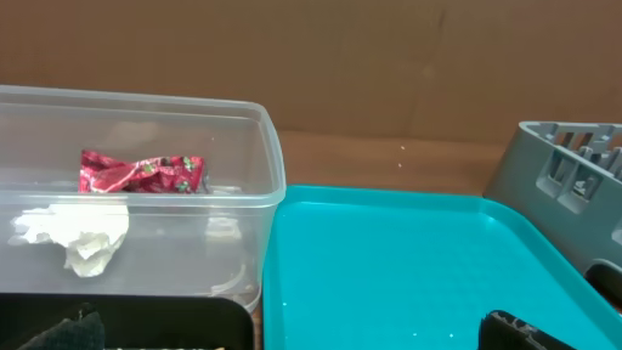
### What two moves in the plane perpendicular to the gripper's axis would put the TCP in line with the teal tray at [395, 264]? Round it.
Shift 10 cm to the right and 16 cm down.

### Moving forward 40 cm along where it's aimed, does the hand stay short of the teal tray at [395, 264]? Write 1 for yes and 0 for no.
0

